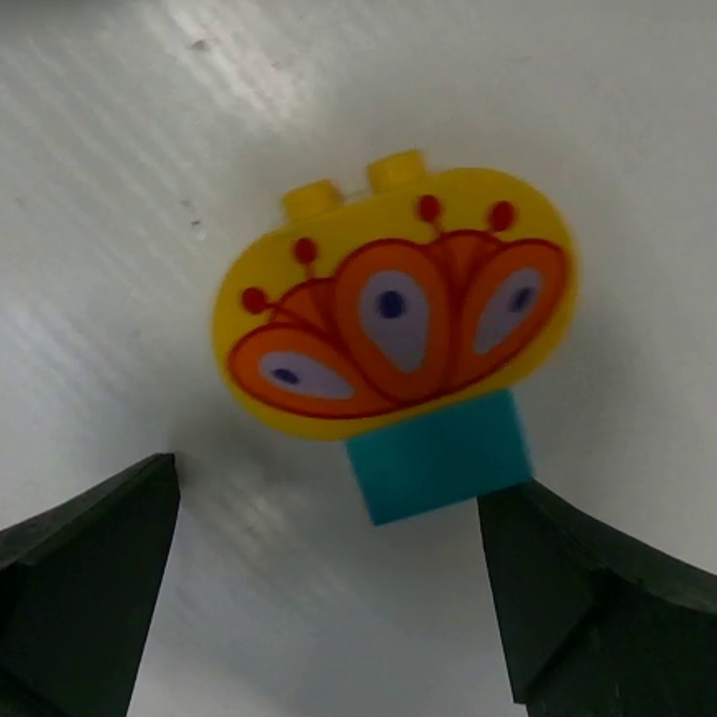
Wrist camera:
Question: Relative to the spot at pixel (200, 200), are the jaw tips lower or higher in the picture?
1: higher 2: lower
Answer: 2: lower

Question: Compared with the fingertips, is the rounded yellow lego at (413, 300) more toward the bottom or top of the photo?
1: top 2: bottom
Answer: 1: top

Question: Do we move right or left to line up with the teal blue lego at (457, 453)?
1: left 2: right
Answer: 2: right

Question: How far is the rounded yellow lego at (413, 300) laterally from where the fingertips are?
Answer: Right: 1.6 cm

